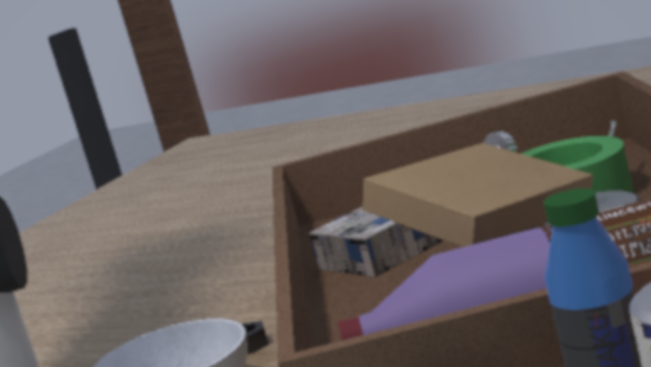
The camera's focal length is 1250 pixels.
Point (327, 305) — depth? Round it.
114 cm

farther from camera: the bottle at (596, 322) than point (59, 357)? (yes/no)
No

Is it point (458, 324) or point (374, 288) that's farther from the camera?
Point (374, 288)

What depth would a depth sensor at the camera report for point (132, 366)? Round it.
103 cm

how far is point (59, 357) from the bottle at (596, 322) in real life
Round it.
62 cm

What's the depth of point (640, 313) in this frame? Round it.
68 cm

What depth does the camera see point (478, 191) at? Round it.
105 cm

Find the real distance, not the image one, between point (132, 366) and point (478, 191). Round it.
32 cm

